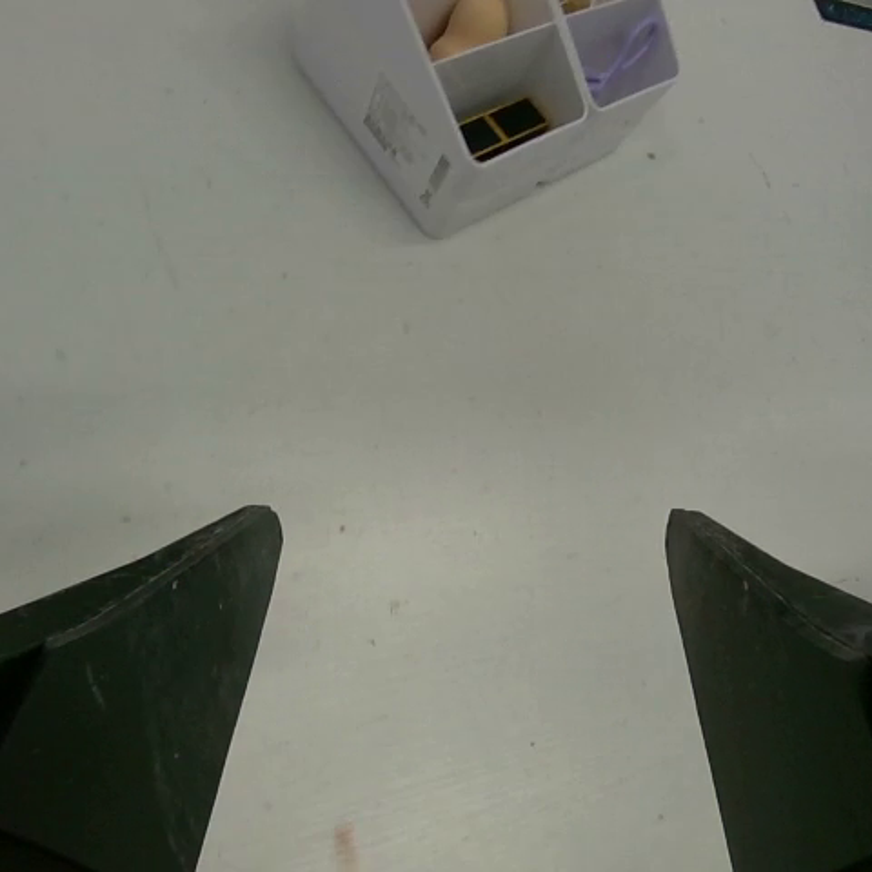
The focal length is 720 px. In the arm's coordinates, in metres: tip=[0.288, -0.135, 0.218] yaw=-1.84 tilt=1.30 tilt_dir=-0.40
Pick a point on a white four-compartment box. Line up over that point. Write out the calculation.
White four-compartment box: at (594, 64)
Going straight down, the gripper lands at: (294, 634)
Offset right in the image: about 0.128 m
Offset up in the image: about 0.332 m
Image right, in the arm's axes = (cos(yaw), sin(yaw)) = (cos(-1.84), sin(-1.84)) = (-0.266, -0.964)
Image up, in the arm's axes = (-sin(yaw), cos(yaw)) = (0.964, -0.266)
Move = offset right * image right + offset up * image up = 0.128 * (-0.266, -0.964) + 0.332 * (0.964, -0.266) = (0.286, -0.212) m
Goal = tip + move = (0.288, -0.135) + (0.286, -0.212) = (0.574, -0.347) m
Distance to move = sqrt(0.286^2 + (-0.212)^2) = 0.356 m
Lined up before the move (within 0.02 m)? 0.356 >= 0.02, so no
